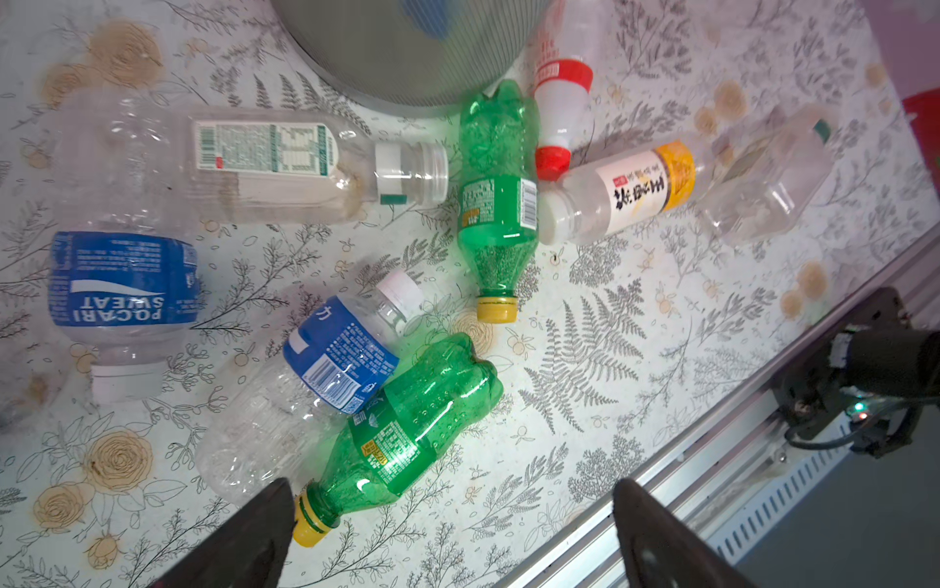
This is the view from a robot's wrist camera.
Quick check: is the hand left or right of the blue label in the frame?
right
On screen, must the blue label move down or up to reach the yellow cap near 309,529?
down
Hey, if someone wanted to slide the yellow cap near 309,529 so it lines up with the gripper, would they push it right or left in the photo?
right
